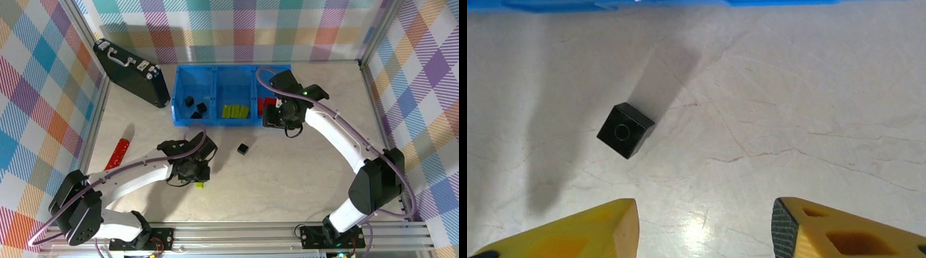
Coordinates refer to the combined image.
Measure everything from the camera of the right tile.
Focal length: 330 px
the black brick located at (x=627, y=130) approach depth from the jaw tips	5.8 inches
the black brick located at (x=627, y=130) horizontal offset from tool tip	left by 2.3 inches
